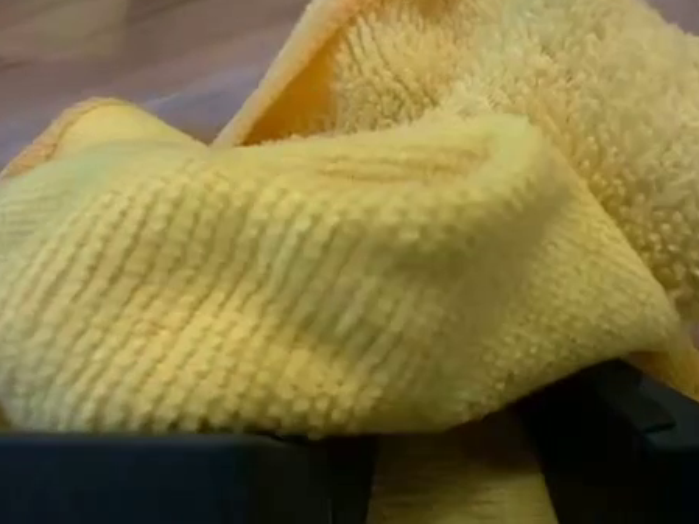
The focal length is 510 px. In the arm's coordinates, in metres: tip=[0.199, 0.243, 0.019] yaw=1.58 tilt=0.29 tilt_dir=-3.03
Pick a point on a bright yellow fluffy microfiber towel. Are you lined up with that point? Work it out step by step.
Bright yellow fluffy microfiber towel: pixel (396, 226)
Spot straight below the gripper: (458, 336)
Offset right in the image ≈ -0.010 m
Offset up in the image ≈ 0.024 m
Image right, in the arm's axes = (cos(yaw), sin(yaw)) = (cos(1.58), sin(1.58)) = (-0.009, 1.000)
Image up, in the arm's axes = (-sin(yaw), cos(yaw)) = (-1.000, -0.009)
Move = offset right * image right + offset up * image up = -0.010 * (-0.009, 1.000) + 0.024 * (-1.000, -0.009) = (-0.024, -0.010) m
Target = tip + move = (0.199, 0.243) + (-0.024, -0.010) = (0.175, 0.233) m
Distance to move = sqrt((-0.024)^2 + (-0.010)^2) = 0.026 m
Lined up (within 0.02 m)? 0.026 >= 0.02, so no
